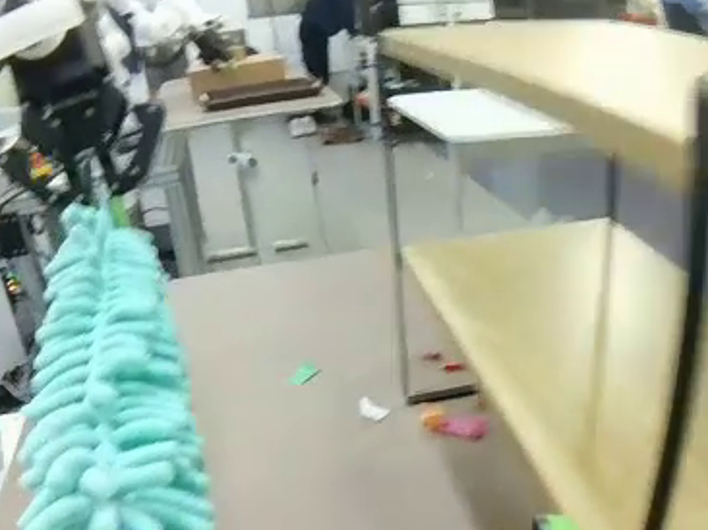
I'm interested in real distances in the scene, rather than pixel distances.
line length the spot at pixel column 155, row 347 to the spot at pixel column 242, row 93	207.4 cm
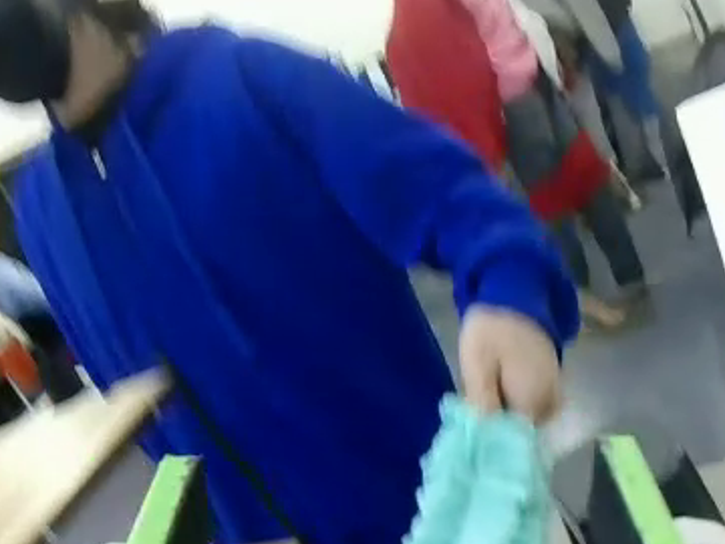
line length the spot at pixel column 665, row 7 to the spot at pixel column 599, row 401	239.0 cm
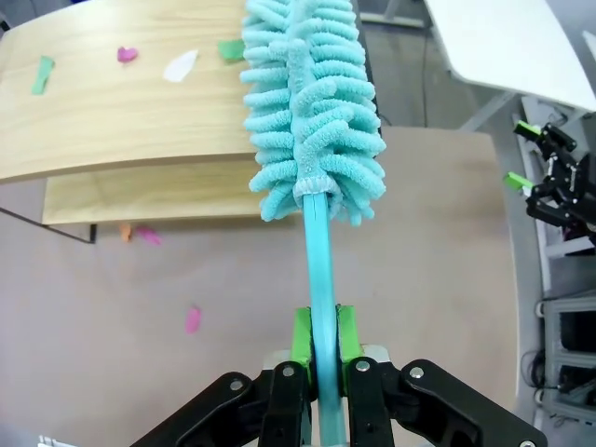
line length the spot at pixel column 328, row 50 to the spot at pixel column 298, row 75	1.9 cm
